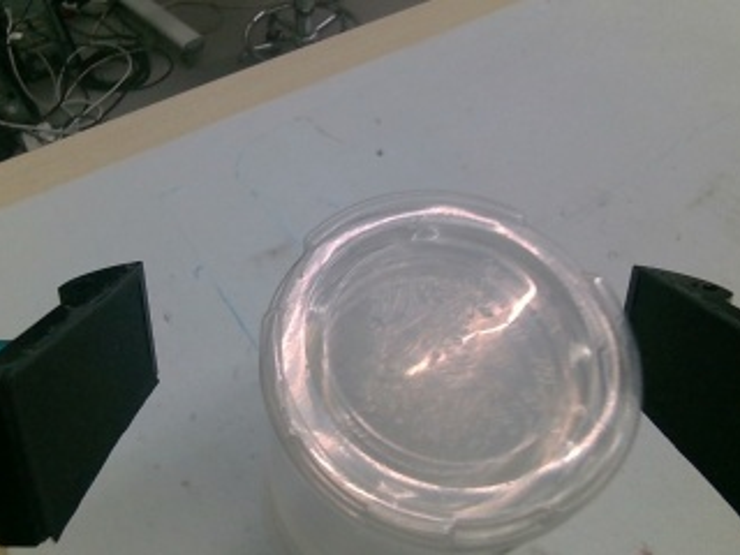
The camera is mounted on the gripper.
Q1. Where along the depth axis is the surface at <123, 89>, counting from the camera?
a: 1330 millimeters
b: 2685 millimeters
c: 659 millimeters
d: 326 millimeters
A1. a

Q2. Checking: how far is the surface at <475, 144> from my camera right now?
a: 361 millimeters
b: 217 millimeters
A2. a

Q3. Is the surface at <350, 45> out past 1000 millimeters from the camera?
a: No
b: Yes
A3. a

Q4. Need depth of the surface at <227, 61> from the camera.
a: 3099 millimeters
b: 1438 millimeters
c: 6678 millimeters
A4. b

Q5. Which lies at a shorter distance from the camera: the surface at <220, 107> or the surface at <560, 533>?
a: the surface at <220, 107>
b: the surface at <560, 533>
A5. b

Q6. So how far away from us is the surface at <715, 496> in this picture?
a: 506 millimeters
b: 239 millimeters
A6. b

